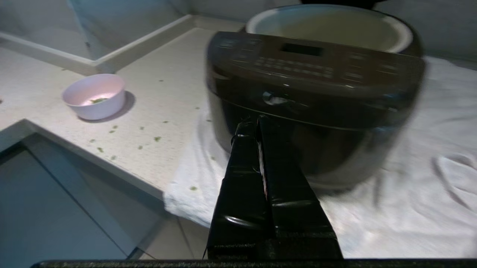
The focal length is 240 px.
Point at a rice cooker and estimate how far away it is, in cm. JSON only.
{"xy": [322, 69], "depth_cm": 23.3}
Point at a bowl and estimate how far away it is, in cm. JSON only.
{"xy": [95, 95], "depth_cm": 54.2}
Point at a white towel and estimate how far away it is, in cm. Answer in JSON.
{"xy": [404, 215], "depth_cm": 31.1}
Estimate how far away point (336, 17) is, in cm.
45.0
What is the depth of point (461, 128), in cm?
42.6
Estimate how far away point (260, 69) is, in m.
0.244
